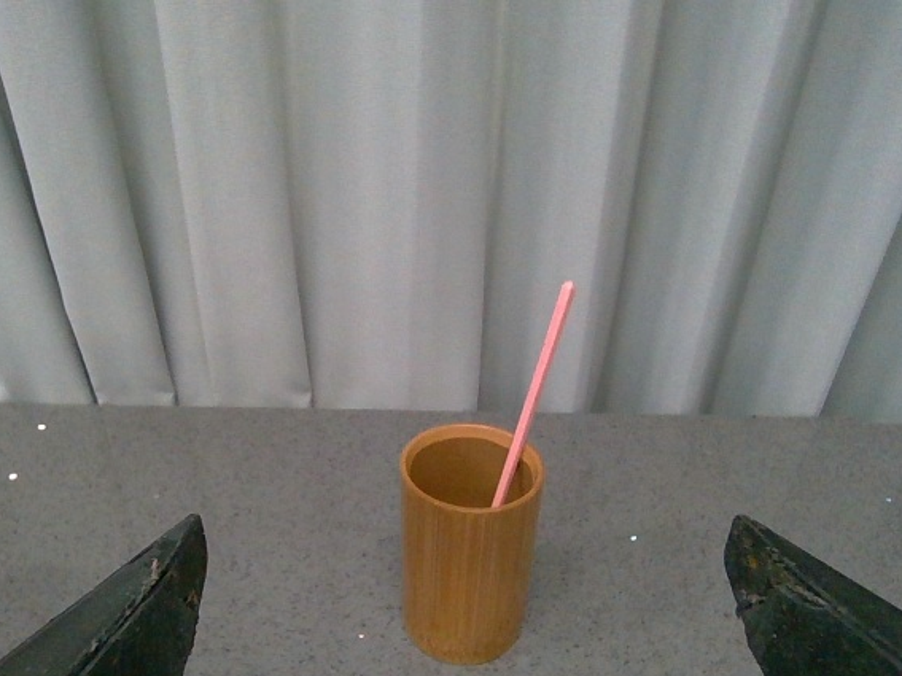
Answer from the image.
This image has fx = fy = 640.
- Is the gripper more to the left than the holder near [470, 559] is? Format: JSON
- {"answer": true}
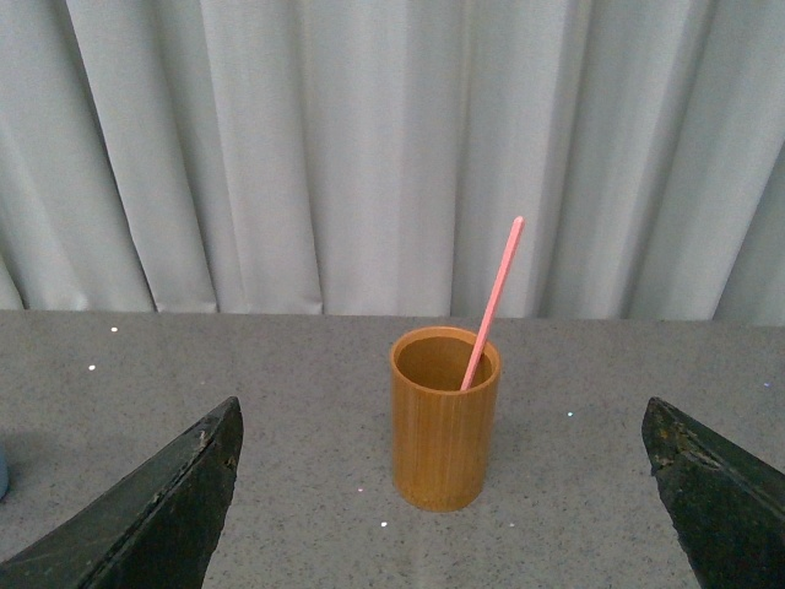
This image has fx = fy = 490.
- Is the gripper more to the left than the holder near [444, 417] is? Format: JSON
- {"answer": true}
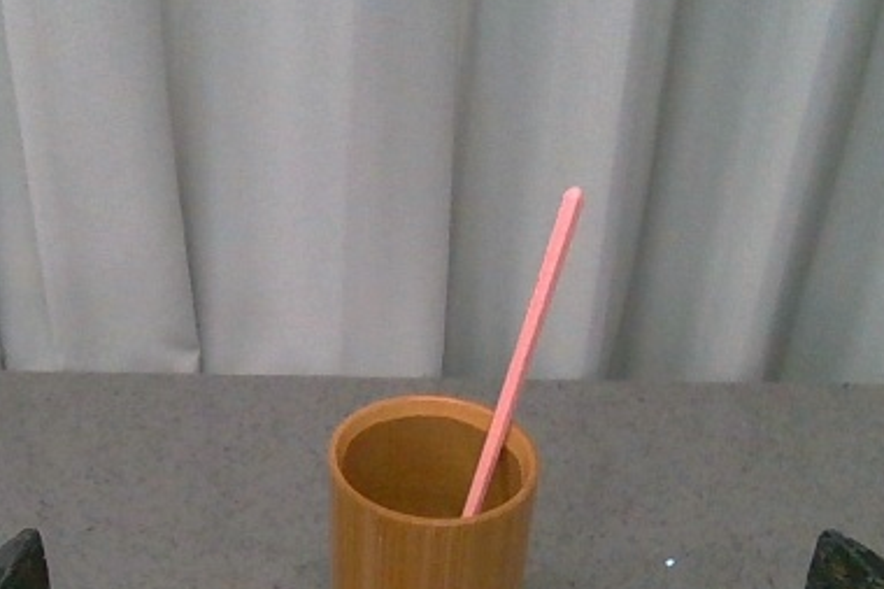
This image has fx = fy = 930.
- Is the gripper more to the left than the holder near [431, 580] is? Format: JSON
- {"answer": true}
